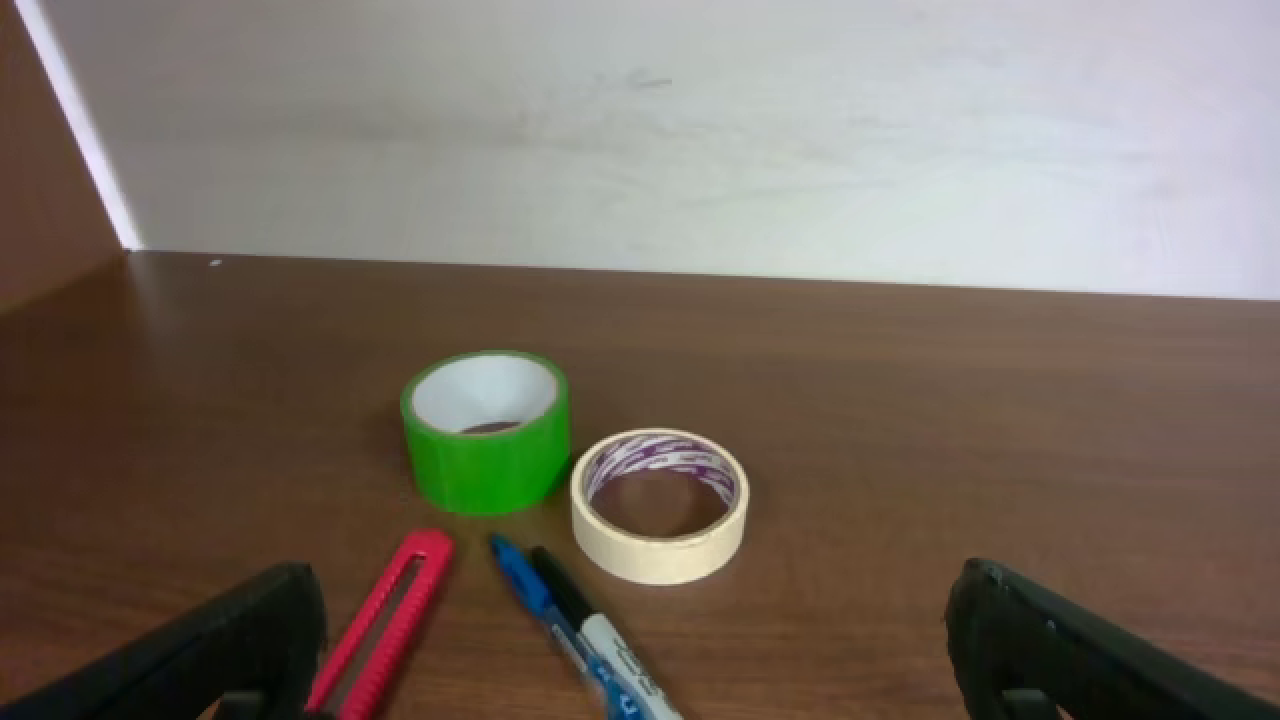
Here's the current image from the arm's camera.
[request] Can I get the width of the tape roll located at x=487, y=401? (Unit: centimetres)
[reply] about 8.3 centimetres
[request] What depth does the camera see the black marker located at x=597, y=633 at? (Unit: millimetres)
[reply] about 267 millimetres
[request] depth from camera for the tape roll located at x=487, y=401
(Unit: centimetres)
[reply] about 39.0 centimetres
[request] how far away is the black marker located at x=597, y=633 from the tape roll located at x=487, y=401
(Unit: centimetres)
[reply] about 16.9 centimetres
